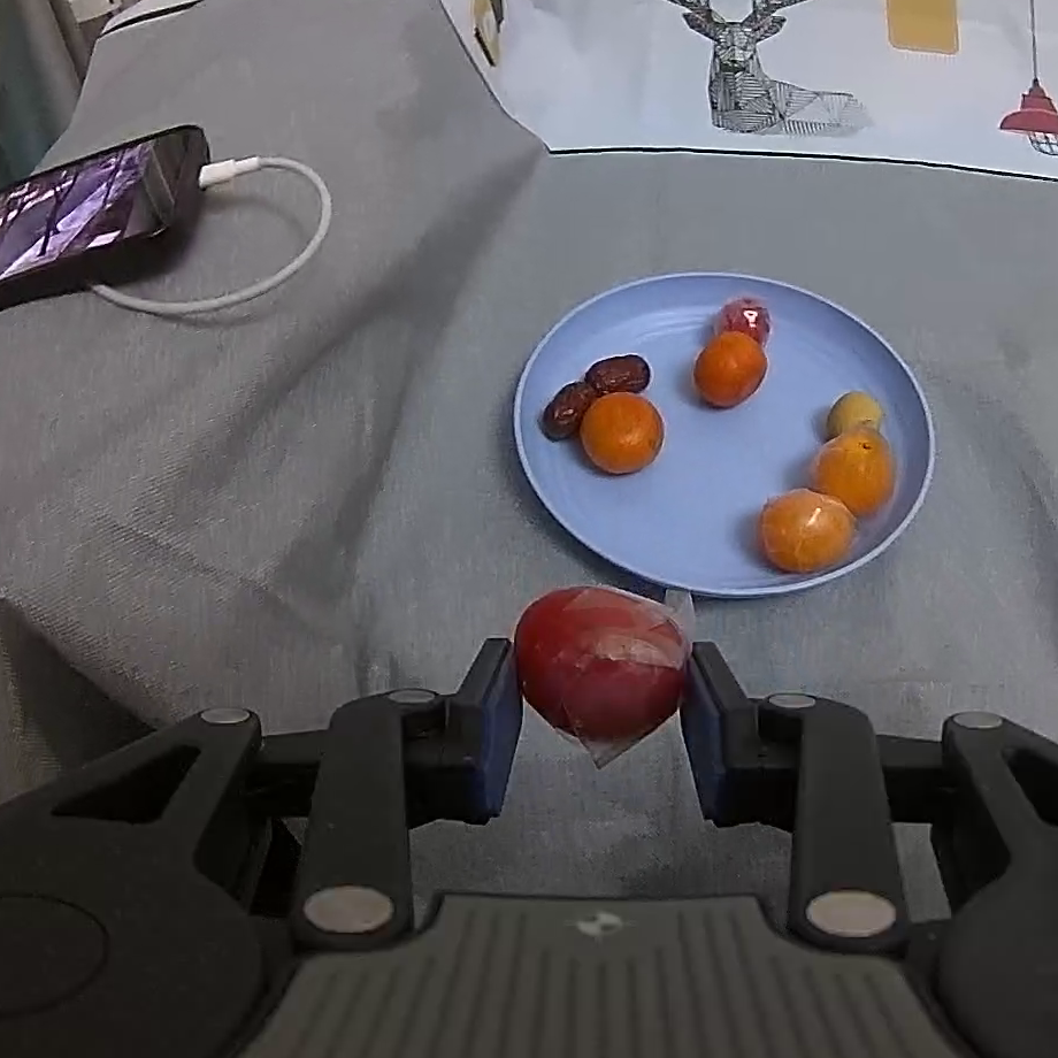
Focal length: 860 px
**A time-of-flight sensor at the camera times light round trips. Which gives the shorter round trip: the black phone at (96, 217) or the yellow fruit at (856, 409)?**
the black phone

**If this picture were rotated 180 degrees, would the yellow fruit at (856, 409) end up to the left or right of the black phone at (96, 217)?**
left

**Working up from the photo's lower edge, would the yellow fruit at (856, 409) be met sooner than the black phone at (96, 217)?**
yes

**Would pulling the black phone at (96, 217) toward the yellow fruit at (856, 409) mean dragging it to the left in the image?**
no

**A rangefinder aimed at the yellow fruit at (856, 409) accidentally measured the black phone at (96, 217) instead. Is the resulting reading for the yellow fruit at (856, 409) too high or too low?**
too low

